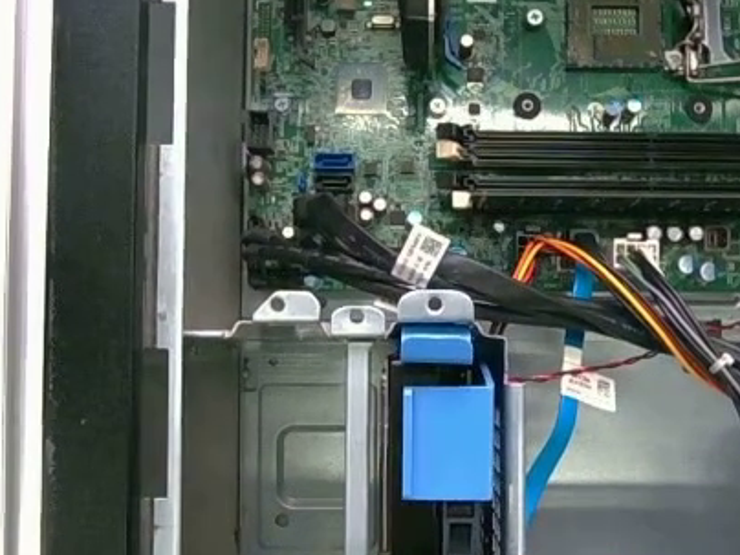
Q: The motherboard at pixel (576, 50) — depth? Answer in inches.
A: ~12.3 in.
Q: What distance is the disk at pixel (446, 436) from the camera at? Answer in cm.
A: ~16.4 cm.
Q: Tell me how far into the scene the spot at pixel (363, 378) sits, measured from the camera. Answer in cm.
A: ~17.0 cm.
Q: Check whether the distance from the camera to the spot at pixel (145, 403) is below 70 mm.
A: No.
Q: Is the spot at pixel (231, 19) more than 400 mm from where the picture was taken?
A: No.
